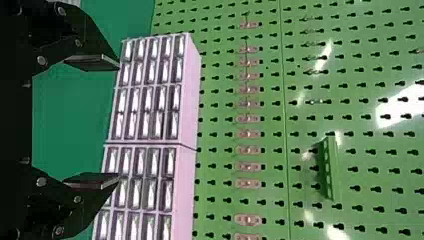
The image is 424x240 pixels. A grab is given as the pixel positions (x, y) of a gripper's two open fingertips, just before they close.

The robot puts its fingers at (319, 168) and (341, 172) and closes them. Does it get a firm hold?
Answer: Yes

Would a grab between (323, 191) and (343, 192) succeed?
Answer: No

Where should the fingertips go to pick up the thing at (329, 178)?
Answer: [[317, 176], [343, 156]]

